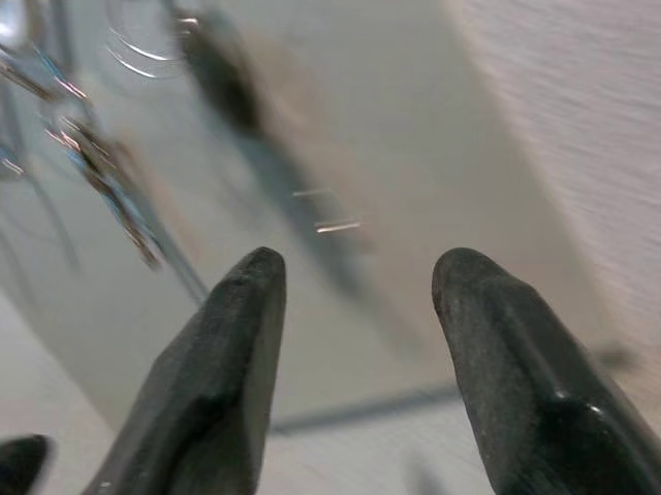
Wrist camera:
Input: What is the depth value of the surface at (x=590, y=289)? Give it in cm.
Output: The camera is 11.0 cm from the surface at (x=590, y=289).
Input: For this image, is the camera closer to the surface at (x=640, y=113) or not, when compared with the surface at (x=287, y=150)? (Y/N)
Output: Y
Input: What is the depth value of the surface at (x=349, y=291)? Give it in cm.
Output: Looks like 13.8 cm.
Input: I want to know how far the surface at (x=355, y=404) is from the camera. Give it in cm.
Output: Roughly 16.4 cm from the viewpoint.
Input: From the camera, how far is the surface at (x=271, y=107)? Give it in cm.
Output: 12.1 cm or so.
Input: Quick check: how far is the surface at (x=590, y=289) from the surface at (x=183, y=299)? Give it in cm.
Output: About 14.7 cm.
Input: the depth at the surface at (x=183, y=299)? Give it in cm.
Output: The surface at (x=183, y=299) sits about 17.5 cm away.
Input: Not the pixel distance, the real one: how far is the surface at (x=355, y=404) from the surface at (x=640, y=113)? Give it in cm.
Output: I get 13.2 cm.
